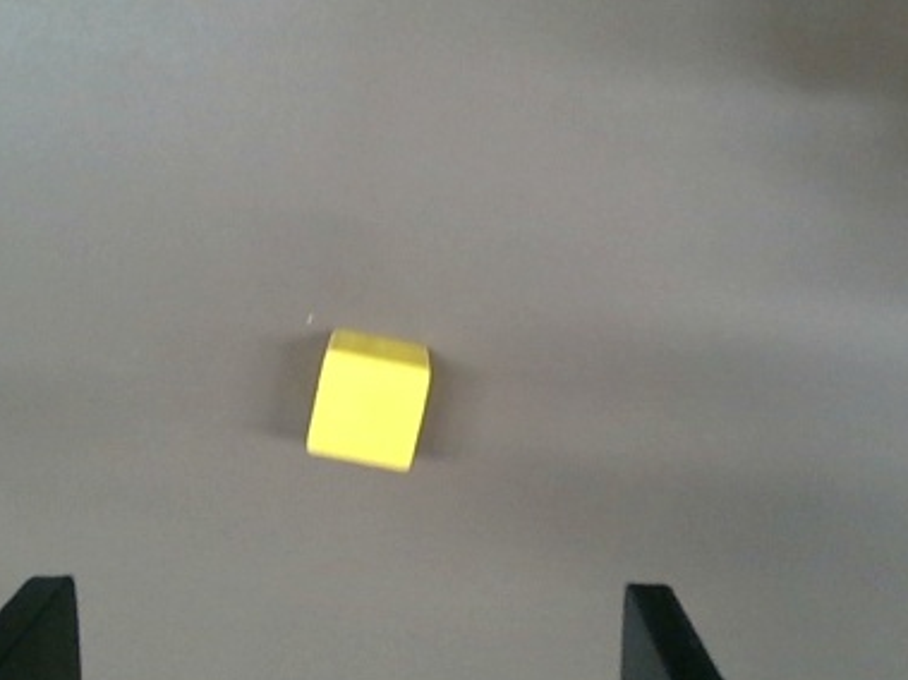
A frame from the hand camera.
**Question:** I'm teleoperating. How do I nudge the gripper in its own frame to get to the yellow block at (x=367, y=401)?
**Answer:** 1.1 centimeters left, 3.0 centimeters down and 25.7 centimeters forward

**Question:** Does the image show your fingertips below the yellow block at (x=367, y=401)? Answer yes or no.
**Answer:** Yes

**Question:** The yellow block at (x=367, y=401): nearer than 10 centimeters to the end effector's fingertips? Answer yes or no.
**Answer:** No

